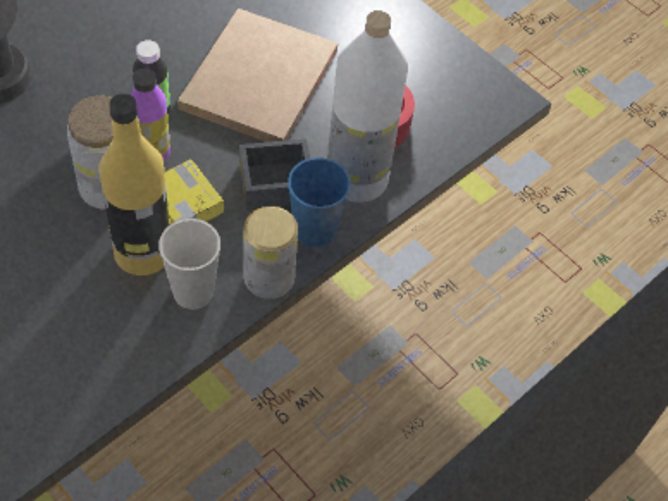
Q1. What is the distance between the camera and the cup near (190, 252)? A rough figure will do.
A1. It's roughly 142 centimeters from the lens.

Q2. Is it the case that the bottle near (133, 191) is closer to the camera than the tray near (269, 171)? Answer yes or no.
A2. yes

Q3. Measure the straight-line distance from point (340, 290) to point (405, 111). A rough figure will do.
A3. approx 70 centimeters

